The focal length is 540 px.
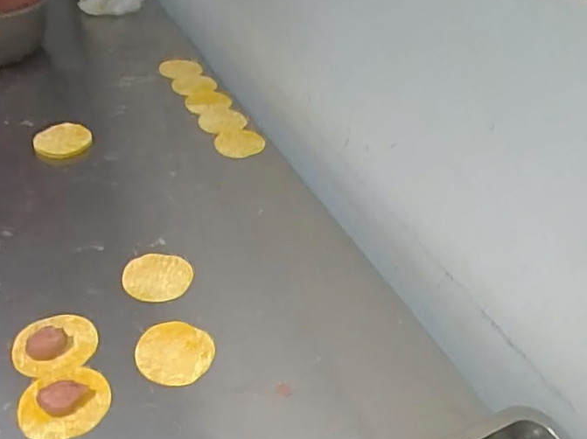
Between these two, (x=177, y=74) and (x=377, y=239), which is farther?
(x=177, y=74)

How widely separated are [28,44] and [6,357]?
59.8 cm

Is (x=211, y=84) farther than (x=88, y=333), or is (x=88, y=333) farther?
(x=211, y=84)

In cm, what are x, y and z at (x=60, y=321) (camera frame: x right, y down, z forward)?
(-26.4, 11.6, 61.8)

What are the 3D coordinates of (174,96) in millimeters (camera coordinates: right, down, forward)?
(-225, -233, 1026)

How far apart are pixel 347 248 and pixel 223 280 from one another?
0.587 feet

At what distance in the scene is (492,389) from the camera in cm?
63.2

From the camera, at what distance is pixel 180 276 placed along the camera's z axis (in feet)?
2.245

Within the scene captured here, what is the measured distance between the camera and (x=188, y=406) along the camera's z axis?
56.6 centimetres

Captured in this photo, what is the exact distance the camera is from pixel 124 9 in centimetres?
127.9

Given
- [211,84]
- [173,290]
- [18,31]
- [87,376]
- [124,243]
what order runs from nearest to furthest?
[87,376]
[173,290]
[124,243]
[18,31]
[211,84]

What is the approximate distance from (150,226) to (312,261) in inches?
9.09

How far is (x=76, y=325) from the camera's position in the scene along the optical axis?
622mm

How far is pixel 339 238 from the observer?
76.8cm

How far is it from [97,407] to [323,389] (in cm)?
23.6

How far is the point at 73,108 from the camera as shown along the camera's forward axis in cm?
101.9

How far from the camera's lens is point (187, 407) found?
56.6cm

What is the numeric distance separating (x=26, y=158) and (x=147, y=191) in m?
0.253

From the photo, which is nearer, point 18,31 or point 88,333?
point 88,333

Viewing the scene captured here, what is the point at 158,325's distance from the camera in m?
0.625

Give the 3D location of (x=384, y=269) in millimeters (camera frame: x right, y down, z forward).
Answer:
(130, 72, 774)

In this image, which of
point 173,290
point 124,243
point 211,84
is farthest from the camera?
point 211,84

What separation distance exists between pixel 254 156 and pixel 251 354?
38.5cm
